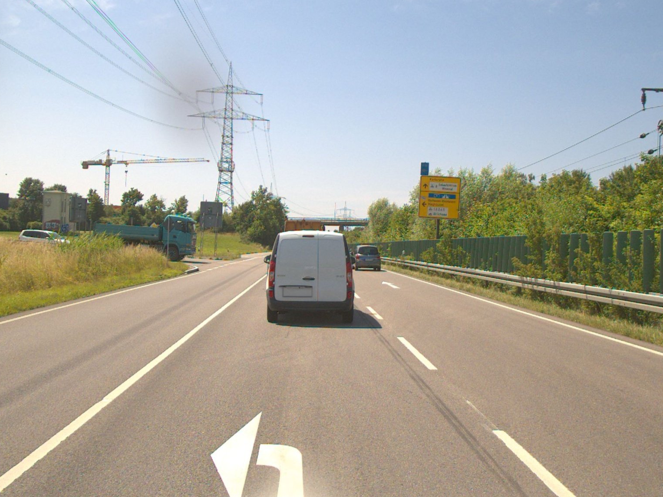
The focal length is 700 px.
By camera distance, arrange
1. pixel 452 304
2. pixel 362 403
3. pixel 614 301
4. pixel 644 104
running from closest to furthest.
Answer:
pixel 362 403 < pixel 614 301 < pixel 452 304 < pixel 644 104

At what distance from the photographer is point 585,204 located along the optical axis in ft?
79.2

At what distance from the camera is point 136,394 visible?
7171mm

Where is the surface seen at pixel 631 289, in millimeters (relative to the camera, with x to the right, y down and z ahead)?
(6190, 804, 14589)

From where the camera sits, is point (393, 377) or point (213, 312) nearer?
point (393, 377)

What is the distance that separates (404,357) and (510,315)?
7296 millimetres

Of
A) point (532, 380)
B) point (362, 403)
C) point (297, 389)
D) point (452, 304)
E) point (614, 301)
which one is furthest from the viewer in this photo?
point (452, 304)

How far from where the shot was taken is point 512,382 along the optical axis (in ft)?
26.7

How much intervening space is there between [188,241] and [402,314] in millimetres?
39561

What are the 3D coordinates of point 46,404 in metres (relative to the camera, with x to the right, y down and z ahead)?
(-2.73, 1.43, 6.68)

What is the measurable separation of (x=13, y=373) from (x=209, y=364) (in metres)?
2.30

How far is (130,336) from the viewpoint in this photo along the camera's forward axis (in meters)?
11.6

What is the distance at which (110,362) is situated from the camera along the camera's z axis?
29.6ft

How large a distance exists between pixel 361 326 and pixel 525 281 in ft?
29.9

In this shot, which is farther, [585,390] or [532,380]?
[532,380]

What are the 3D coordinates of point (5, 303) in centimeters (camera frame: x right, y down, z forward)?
(-726, 117, 1551)

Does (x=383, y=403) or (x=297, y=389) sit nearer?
(x=383, y=403)

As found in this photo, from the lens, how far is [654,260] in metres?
14.2

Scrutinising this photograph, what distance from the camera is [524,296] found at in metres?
21.7

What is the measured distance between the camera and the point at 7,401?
6761mm

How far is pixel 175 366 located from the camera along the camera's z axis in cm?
880

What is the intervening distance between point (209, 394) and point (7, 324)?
7.70 metres

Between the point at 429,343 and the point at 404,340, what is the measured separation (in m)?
0.54
